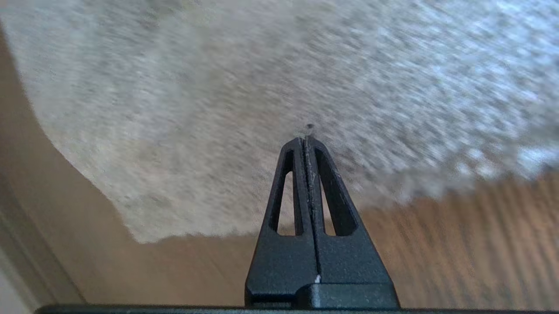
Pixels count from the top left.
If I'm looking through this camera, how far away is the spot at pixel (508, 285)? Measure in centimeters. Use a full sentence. In camera coordinates, the spot at pixel (508, 285) has a depth of 11.3 cm.
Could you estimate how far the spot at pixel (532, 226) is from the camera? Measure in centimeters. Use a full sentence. The estimated depth of the spot at pixel (532, 226) from the camera is 10.5 cm.
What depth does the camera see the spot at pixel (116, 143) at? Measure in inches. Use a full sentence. From the lens, the spot at pixel (116, 143) is about 9.0 in away.
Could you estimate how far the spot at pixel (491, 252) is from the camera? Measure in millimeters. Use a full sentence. The camera sees the spot at pixel (491, 252) at a depth of 114 mm.
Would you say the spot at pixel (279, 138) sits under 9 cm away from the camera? No
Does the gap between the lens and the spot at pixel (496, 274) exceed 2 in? Yes
